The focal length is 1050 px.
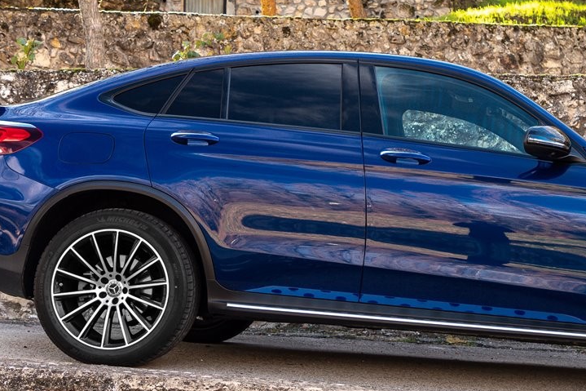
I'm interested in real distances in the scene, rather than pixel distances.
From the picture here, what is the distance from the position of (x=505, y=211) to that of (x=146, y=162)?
1842 millimetres

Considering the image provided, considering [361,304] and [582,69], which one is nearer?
[361,304]

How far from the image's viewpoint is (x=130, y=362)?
5415 millimetres

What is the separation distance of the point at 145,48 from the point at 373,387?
10.2 metres

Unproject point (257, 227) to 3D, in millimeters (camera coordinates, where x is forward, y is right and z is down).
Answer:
(5258, -173, 158)

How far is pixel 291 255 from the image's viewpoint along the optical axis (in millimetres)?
5218

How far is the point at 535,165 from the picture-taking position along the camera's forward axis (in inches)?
201

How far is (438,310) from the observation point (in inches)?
199

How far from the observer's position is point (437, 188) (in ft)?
16.8

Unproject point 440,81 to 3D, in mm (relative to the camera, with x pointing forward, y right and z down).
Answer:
(5467, 775, -601)

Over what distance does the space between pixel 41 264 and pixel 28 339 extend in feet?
4.36

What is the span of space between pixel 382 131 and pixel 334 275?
799 millimetres

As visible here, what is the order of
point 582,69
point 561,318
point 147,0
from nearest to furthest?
point 561,318 → point 582,69 → point 147,0

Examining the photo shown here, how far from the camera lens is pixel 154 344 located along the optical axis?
537 centimetres

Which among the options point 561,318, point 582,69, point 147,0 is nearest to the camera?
point 561,318

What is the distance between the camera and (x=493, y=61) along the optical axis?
14596mm

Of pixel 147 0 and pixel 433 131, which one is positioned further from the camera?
pixel 147 0

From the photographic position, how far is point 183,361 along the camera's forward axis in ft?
19.6

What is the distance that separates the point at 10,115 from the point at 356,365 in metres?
2.38

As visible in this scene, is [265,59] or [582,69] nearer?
[265,59]

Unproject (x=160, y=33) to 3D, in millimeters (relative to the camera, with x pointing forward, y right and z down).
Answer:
(14629, -1777, -2212)

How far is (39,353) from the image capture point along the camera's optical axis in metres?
5.96

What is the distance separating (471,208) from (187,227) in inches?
56.2
